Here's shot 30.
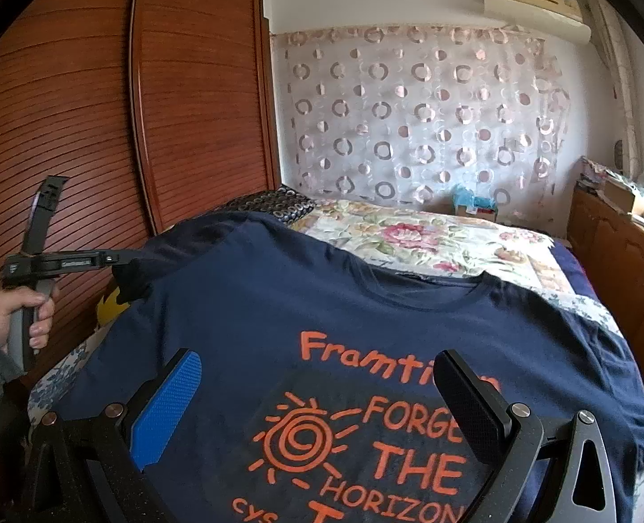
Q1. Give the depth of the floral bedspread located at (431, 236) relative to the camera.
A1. approx. 1102 millimeters

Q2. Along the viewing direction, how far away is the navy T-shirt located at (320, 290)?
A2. approx. 326 millimeters

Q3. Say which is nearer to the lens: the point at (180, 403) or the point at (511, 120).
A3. the point at (180, 403)

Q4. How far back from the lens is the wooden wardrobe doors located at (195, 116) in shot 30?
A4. approx. 847 millimeters

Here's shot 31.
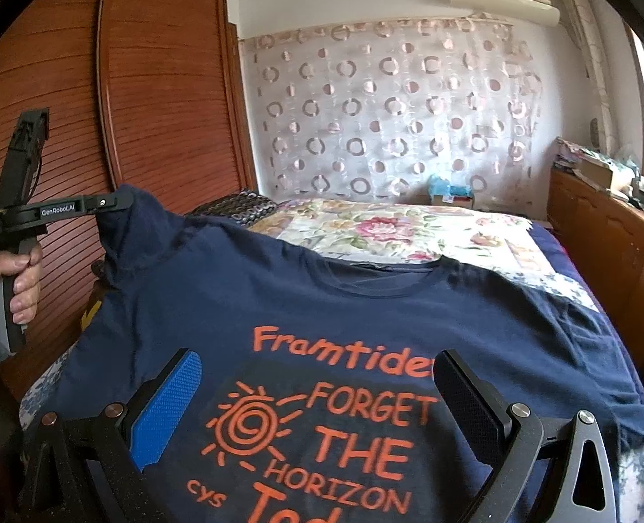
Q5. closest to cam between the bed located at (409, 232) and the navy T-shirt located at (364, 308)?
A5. the navy T-shirt

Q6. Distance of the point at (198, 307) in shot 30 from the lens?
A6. approx. 276 millimeters

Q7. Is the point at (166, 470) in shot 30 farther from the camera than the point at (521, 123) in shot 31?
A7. no

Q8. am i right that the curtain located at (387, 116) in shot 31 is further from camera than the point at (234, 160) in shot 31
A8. yes

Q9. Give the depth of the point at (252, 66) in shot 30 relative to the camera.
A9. approx. 1033 millimeters

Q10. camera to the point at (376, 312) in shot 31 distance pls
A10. approx. 281 millimeters

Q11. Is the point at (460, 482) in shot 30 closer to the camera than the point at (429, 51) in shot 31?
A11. yes

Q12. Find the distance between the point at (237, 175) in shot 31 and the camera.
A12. approx. 1285 millimeters

